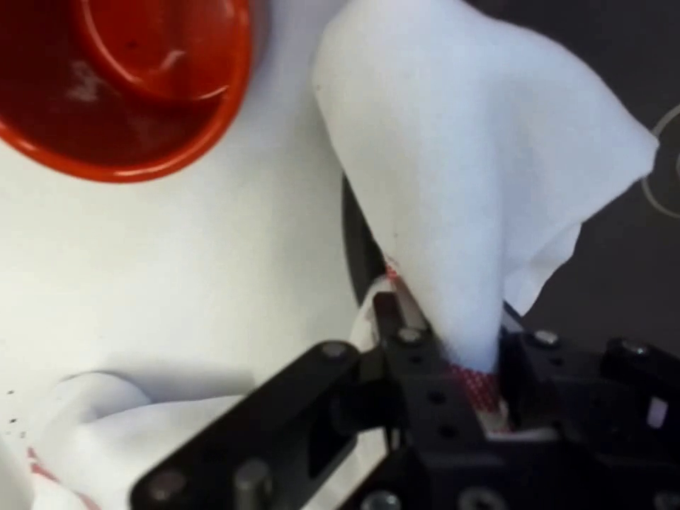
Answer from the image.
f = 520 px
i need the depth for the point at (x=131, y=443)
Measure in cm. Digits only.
24.6
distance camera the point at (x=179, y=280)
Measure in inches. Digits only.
10.8
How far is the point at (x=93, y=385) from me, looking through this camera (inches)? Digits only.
11.6
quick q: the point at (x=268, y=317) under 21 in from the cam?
yes
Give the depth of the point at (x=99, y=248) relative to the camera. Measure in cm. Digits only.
26.7
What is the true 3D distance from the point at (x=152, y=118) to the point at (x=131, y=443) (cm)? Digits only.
15.1
